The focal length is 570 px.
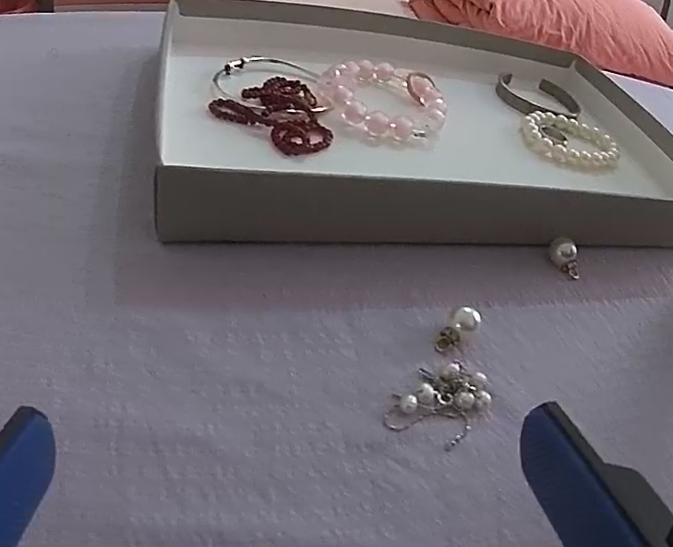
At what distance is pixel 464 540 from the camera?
14.9cm

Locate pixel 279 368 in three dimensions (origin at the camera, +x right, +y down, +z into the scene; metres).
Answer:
(-0.018, 0.031, 0.181)

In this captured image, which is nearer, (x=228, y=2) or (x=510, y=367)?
(x=510, y=367)

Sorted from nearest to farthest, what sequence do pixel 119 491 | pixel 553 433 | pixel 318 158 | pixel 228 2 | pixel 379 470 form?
1. pixel 553 433
2. pixel 119 491
3. pixel 379 470
4. pixel 318 158
5. pixel 228 2

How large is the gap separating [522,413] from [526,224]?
0.303 ft

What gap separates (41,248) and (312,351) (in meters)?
0.110

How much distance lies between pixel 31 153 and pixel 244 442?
0.175 metres

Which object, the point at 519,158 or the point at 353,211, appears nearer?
the point at 353,211

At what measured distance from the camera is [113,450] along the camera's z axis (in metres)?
0.147

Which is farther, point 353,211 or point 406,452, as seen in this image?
point 353,211

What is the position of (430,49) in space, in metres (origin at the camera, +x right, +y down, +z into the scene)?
(0.072, -0.164, 0.392)

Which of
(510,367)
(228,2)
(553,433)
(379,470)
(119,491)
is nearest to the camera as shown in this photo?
(553,433)

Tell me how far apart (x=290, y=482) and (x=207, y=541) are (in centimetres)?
3.0

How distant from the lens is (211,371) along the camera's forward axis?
0.174m

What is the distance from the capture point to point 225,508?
5.62 inches

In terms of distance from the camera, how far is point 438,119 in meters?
0.316

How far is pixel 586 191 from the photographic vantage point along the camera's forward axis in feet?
0.780

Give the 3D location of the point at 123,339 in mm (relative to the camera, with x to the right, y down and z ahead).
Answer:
(-69, 22, 175)

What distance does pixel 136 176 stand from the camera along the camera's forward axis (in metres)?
0.238

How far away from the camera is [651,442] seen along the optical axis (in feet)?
0.614

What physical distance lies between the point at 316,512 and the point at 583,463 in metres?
0.084

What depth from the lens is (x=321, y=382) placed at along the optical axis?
0.181 m

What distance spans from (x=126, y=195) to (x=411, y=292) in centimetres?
12.5
